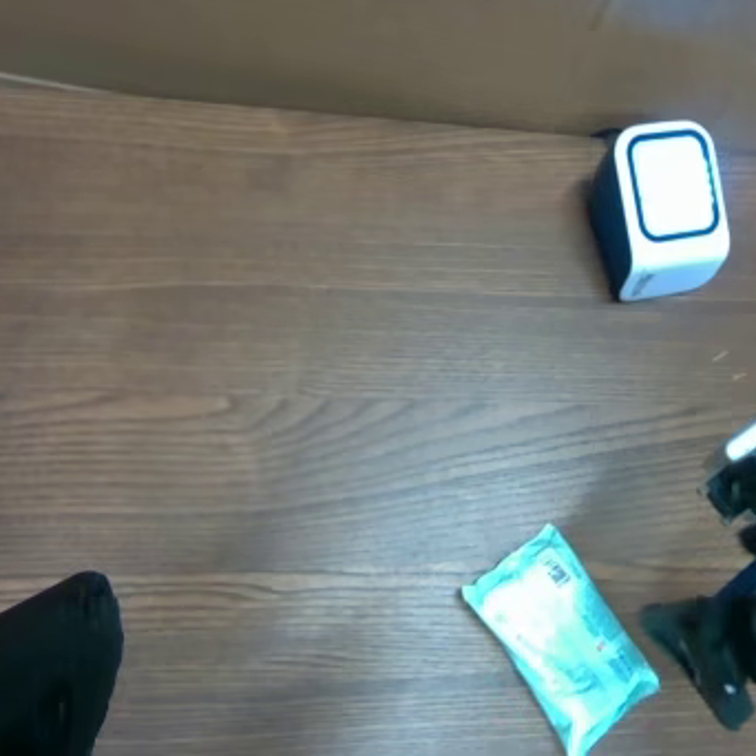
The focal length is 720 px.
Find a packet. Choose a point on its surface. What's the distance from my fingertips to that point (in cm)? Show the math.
Where the fingertips would meet: pixel (481, 614), depth ≈ 9.5 cm
Packet: pixel (536, 600), depth ≈ 50.7 cm
Ahead = object depth − fingertip depth = 50.7 − 9.5 = 41.2 cm
Right of the fingertips ≈ 3.4 cm
Down from the fingertips ≈ 13.5 cm
Straight-line distance = √(ahead² + right² + down²) = √(41.2² + 3.4² + 13.5²) = 43.5 cm
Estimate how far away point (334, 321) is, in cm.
55.3
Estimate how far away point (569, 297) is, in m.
0.60
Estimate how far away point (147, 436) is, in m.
0.50
